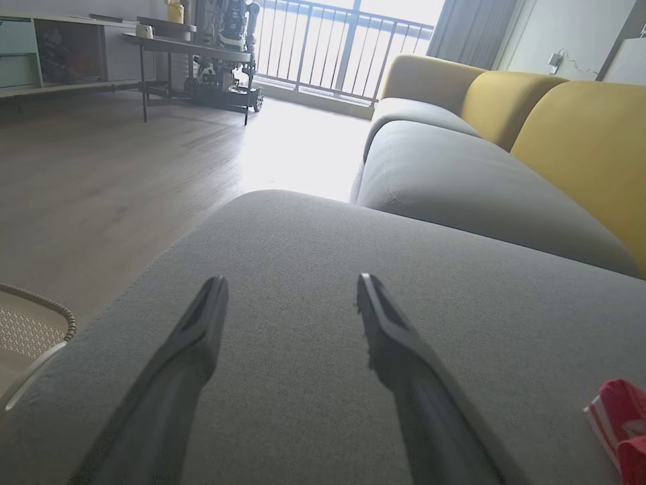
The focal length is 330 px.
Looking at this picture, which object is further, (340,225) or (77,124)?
(77,124)

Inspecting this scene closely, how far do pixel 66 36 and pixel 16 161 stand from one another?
1217 millimetres

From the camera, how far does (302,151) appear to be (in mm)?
2112

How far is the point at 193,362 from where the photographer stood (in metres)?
0.073

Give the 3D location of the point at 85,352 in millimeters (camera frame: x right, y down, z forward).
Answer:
(-175, 81, 220)

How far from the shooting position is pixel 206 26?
2.595 m

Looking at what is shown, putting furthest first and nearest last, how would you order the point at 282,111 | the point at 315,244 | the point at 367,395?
the point at 282,111, the point at 315,244, the point at 367,395

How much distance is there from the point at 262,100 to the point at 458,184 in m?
2.600

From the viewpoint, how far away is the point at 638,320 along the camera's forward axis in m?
0.377

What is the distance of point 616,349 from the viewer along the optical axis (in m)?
0.321

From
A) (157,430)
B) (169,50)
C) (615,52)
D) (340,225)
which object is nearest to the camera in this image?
(157,430)

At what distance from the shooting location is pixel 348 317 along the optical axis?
0.943 ft

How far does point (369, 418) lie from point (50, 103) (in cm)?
267.1

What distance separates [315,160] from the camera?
1994 mm

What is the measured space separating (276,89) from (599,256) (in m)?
3.692

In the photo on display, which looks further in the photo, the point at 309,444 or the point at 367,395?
the point at 367,395

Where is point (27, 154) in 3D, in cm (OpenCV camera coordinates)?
(-124.4, -37.7, 125.7)

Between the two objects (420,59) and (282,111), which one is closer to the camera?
(420,59)

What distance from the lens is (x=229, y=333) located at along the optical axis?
249mm

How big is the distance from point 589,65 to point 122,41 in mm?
2660

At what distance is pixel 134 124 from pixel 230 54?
0.778 metres

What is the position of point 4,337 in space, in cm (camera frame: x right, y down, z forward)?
(-55.9, 16.7, 50.3)

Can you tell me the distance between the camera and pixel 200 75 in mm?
2785
